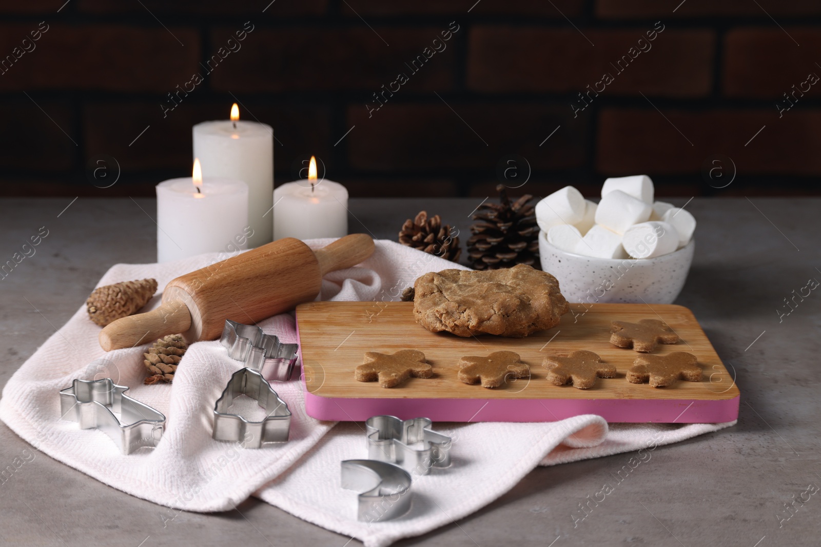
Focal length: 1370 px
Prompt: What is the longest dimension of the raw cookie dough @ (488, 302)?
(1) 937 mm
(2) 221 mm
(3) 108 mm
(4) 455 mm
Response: (3)

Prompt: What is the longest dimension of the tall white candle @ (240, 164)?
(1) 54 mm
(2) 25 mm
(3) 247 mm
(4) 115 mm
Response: (4)

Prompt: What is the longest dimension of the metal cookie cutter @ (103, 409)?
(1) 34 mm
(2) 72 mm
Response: (2)

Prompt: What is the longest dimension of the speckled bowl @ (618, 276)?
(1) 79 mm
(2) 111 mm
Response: (2)

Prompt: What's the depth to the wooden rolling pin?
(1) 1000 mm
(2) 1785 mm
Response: (1)

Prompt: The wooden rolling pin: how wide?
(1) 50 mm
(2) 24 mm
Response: (1)

